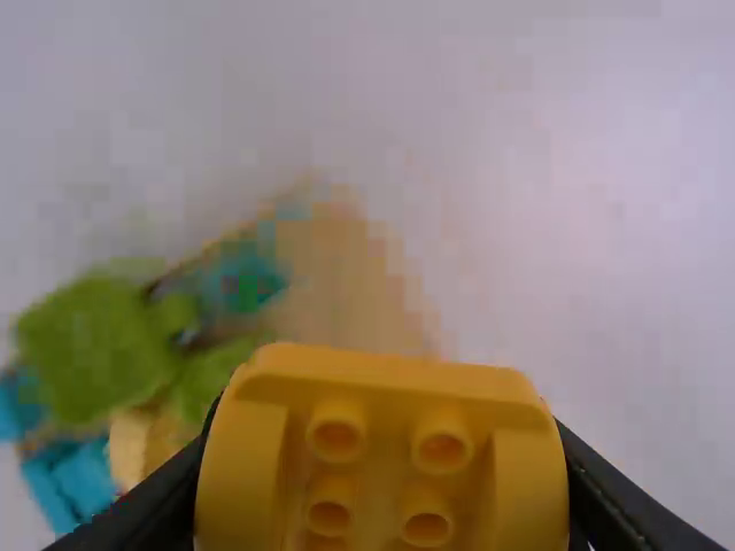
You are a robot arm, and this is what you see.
1. Can you tell how far the surface at column 236, row 309 is from the camera? [mm] Leave out the unit.
232
2. Distance from the surface at column 644, row 268 to the yellow block at pixel column 385, row 449? [mm] Leave out the unit.
188
3. How far does the surface at column 236, row 309 sit from the surface at column 237, row 187? [mm] Leave out the unit.
63
4. Depth reading at the yellow block at pixel column 385, row 449? [mm] Leave out the unit.
73
5. What depth does the camera see the surface at column 609, row 126 at? [mm] Leave out the unit.
197
6. Camera-to-surface at column 77, row 336 range? [mm] Leave out the unit.
212
7. From this vantage point, how far off is the surface at column 432, row 153? [mm] Leave out the unit.
212
8. does the surface at column 237, row 187 exceed 520 millimetres in distance from the camera
No.
